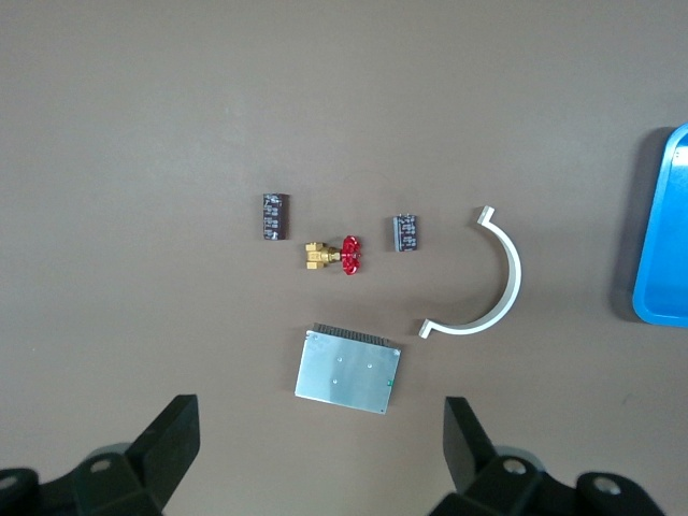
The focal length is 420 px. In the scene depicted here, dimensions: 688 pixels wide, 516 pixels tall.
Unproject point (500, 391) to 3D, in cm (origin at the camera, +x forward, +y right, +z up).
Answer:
(60.5, 22.3, -18.9)

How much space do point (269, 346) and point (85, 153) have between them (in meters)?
0.37

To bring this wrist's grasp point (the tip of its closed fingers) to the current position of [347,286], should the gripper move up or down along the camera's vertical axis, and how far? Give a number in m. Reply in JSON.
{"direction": "up", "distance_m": 0.029}

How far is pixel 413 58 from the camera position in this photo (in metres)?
0.54

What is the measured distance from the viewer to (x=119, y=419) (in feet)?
2.07

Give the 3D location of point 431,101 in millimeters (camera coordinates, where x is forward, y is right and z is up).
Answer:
(547, 111, 212)

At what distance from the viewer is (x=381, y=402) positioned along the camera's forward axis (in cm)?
57.4

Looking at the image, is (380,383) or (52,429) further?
(52,429)

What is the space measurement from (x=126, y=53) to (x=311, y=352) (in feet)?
1.54

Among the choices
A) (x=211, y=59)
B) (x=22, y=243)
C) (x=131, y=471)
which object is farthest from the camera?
(x=22, y=243)

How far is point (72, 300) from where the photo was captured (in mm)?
605

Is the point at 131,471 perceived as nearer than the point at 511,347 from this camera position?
Yes

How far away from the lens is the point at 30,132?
1.865 ft

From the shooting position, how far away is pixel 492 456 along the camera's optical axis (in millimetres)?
115

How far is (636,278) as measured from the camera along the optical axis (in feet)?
1.79

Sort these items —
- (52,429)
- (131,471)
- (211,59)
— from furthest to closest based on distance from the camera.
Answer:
1. (52,429)
2. (211,59)
3. (131,471)

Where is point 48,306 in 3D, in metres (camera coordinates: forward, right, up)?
(0.607, -0.439, -0.065)

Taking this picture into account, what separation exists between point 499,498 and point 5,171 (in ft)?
2.39

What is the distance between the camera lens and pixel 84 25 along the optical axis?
1.788ft

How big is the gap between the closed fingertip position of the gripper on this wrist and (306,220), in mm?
432

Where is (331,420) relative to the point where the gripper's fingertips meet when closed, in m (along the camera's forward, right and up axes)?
(0.457, -0.013, -0.174)

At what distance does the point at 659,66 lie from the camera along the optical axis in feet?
1.74

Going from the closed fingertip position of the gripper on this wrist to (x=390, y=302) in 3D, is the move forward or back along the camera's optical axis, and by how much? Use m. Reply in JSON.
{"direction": "forward", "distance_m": 0.426}

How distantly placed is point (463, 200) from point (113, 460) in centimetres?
52.6

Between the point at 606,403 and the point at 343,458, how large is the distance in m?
0.40

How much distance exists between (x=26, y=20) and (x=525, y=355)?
0.81 meters

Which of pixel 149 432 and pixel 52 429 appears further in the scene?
pixel 52 429
